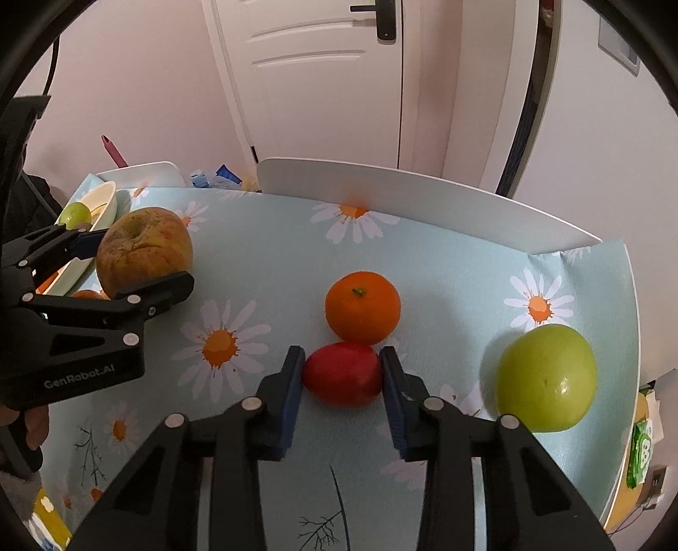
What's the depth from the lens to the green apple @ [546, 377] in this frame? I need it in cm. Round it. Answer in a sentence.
It's about 7 cm away.

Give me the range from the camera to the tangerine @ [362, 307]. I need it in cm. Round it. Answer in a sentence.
Its depth is about 11 cm.

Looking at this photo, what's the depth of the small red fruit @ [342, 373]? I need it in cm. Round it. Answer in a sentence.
The small red fruit @ [342, 373] sits about 10 cm away.

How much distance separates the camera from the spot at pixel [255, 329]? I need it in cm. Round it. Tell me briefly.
Looks like 14 cm.

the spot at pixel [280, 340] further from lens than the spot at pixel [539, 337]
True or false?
True.

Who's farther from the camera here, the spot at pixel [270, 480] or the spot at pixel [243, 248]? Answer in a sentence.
It would be the spot at pixel [243, 248].

